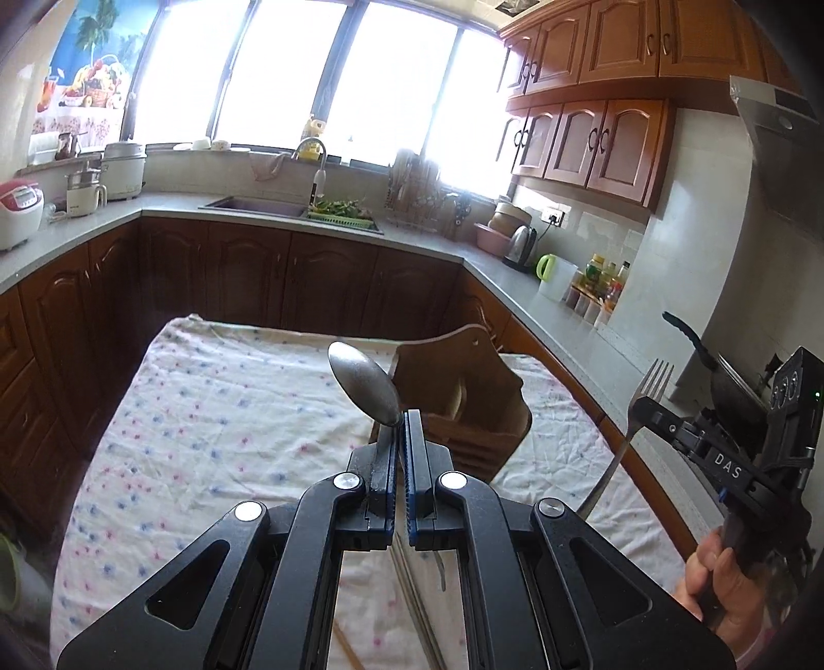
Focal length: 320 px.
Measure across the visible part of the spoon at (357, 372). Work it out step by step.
Physical size ≈ 3.7 cm
Opposite edges: (333, 343), (398, 423)
Apparent size = √((398 - 333)² + (423 - 343)²) = 103 px
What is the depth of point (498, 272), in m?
1.256
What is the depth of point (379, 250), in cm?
123.7
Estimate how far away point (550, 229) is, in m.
1.526
